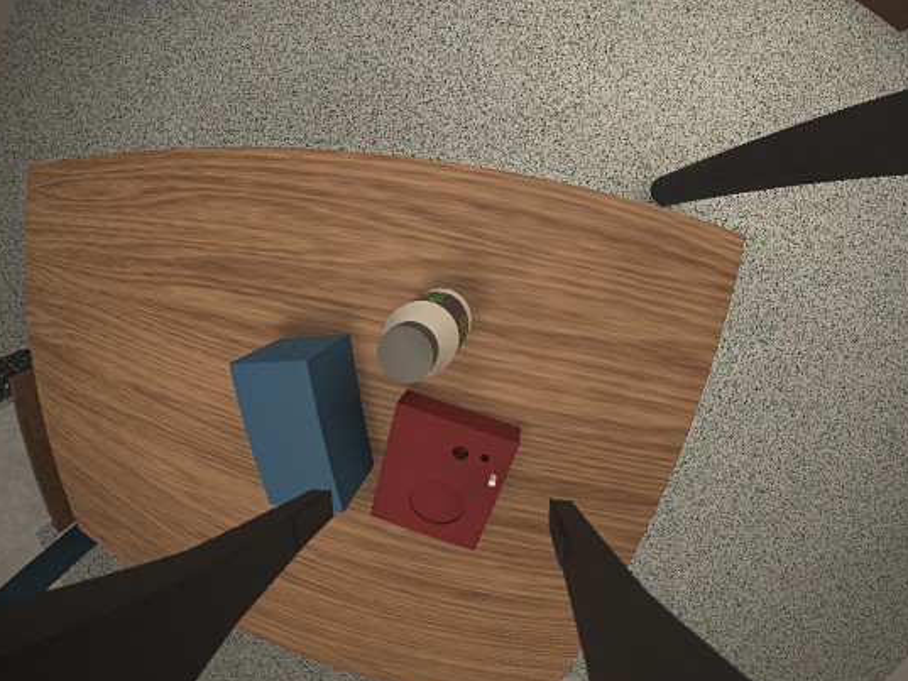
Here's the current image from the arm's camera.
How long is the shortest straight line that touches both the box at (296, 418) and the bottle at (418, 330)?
roughly 5.1 cm
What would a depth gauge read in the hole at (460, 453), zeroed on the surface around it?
roughly 1.2 cm
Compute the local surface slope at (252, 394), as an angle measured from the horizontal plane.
roughly 0 degrees
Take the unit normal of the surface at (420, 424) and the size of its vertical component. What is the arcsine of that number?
roughly 90 degrees
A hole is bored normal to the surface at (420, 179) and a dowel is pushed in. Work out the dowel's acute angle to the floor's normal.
roughly 0 degrees
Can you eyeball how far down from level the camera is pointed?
roughly 73 degrees
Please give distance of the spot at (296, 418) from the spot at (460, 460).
roughly 12.1 cm
